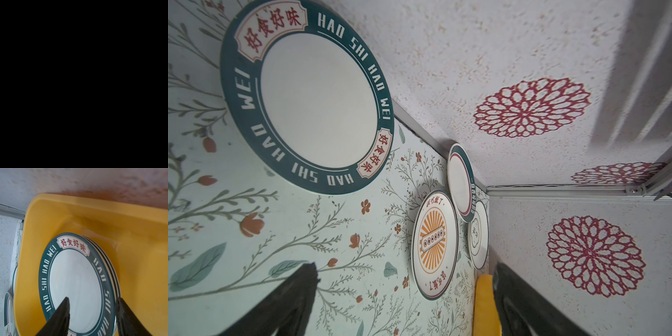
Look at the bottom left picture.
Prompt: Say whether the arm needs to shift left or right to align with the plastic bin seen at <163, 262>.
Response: Right, no doubt.

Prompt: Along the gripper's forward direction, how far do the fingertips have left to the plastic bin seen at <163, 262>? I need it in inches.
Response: Approximately 1.2 inches.

